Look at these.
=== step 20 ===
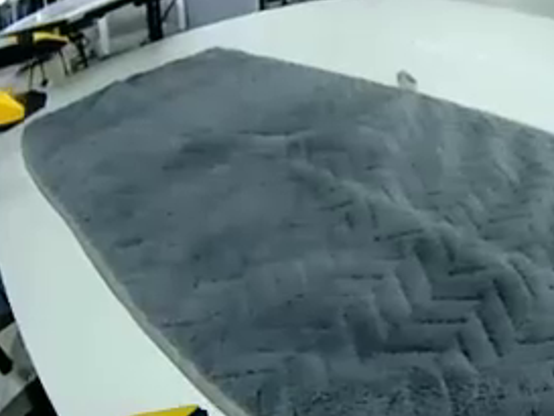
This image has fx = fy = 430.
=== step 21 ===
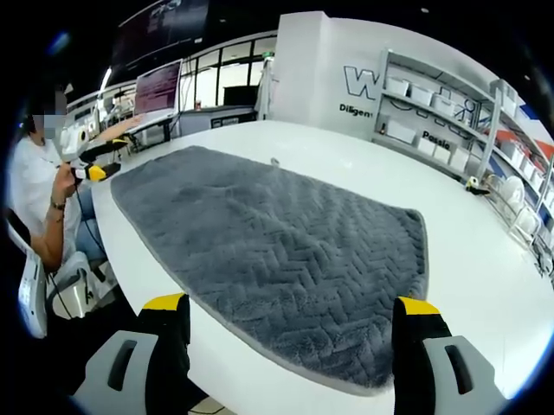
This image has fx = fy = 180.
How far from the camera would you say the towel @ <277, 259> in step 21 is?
Roughly 214 millimeters
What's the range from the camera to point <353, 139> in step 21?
Roughly 940 millimeters
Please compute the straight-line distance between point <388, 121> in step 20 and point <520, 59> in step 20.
Roughly 330 millimeters
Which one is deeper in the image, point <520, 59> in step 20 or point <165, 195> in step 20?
Point <520, 59> in step 20
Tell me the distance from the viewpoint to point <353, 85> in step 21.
Roughly 2020 millimeters
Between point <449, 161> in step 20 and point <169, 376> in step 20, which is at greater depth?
Point <449, 161> in step 20
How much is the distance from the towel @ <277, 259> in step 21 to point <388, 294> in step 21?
Roughly 141 millimeters
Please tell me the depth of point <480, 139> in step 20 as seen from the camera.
Roughly 312 millimeters
